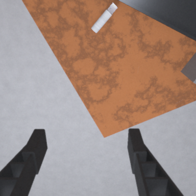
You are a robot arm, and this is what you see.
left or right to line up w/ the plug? right
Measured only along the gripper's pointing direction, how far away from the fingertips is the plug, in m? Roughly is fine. 0.25m
